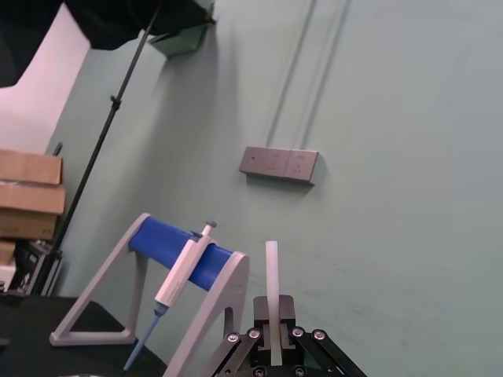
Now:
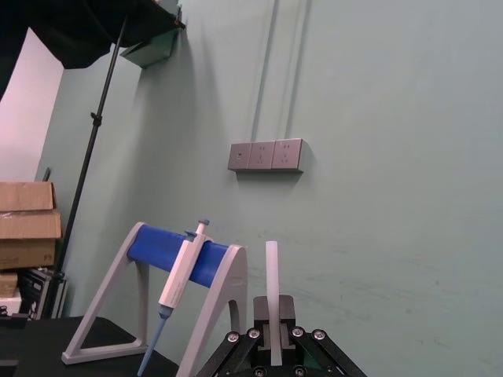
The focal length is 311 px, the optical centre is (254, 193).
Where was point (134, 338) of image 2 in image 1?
[123, 327]
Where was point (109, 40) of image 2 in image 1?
[139, 26]
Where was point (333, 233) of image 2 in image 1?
[336, 251]
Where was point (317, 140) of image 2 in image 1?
[333, 155]
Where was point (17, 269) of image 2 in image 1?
[16, 238]
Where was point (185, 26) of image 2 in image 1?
[215, 22]
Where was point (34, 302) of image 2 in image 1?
[28, 274]
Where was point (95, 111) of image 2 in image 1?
[115, 95]
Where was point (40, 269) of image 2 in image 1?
[38, 241]
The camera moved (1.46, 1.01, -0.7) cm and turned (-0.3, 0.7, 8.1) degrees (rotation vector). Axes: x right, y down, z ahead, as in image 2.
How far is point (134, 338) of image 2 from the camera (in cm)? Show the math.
Same point in image 1: (123, 327)
Lens distortion: small
Corrected for the turn = (123, 327) rotated by (0.3, -0.7, -8.1) degrees = (139, 343)
Disparity in x = 139 - 134 = 5 px, too small to triangulate
Depth ≈ 72.3 cm
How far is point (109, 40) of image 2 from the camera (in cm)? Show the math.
Same point in image 1: (139, 26)
Lens distortion: small
Corrected for the turn = (139, 26) rotated by (0.3, -0.7, -8.1) degrees = (112, 41)
Disparity in x = 112 - 109 = 3 px, too small to triangulate
Depth ≈ 118.8 cm
